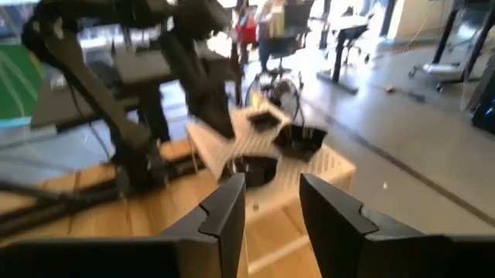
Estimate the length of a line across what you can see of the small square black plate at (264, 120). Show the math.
Real size ≈ 6.3 cm
Edges: (252, 124), (277, 118)
Apparent size = √((277 - 252)² + (124 - 118)²) = 26 px
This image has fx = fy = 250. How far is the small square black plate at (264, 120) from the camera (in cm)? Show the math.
Distance from the camera = focal length · real size / apparent size = 250 · 6.3 / 26 = 60.6 cm
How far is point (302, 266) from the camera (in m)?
0.461
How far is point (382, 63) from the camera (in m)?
3.746
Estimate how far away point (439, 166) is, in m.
1.906
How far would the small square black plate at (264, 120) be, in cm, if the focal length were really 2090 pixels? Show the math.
Distance from the camera = focal length · real size / apparent size = 2090 · 6.3 / 26 = 506.4 cm
